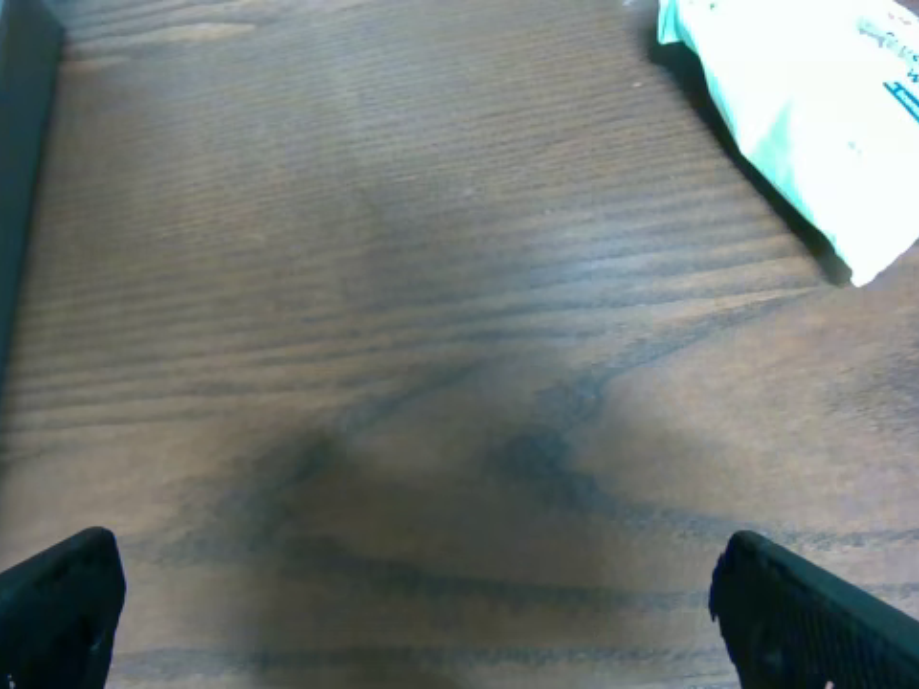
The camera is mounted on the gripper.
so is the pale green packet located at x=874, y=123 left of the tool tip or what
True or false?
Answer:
false
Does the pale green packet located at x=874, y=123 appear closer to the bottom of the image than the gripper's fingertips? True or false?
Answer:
False.
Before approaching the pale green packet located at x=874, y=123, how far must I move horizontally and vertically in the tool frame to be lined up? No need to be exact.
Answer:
Go 0.14 m to the right and 0.05 m up.
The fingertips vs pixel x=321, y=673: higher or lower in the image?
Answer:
The fingertips are higher in the image.
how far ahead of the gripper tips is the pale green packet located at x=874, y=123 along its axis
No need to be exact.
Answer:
The pale green packet located at x=874, y=123: 0.12 m.
